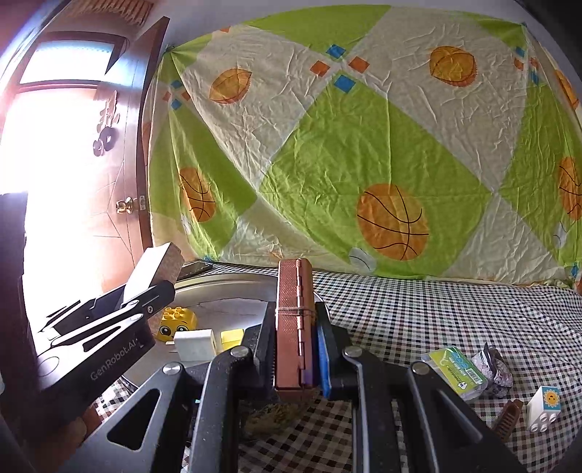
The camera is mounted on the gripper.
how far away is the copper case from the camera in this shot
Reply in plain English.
The camera is separated from the copper case by 96 millimeters.
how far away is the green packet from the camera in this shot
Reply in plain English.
The camera is separated from the green packet by 160 millimeters.
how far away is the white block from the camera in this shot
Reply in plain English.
The camera is separated from the white block by 225 millimeters.
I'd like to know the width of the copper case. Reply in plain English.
Side to side, the width of the copper case is about 17 millimeters.
